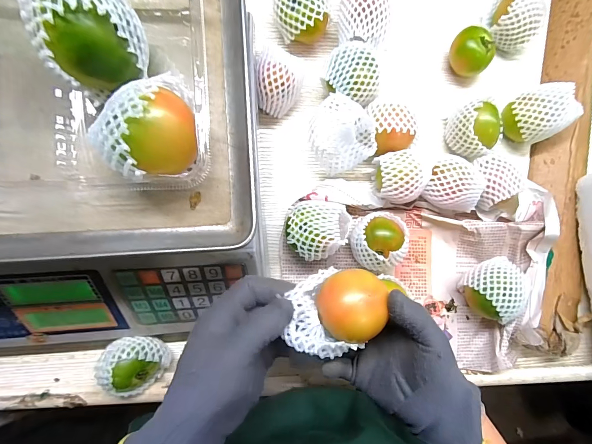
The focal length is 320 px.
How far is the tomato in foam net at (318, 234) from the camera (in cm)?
34.2
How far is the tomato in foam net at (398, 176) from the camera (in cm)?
35.3
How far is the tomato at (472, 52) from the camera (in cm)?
38.3
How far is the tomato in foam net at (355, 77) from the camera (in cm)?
35.6
